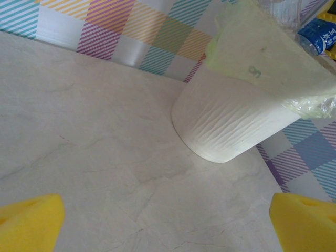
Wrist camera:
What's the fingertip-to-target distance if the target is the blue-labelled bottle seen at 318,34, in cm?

43.4cm.

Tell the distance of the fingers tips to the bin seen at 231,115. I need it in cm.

34.2cm.

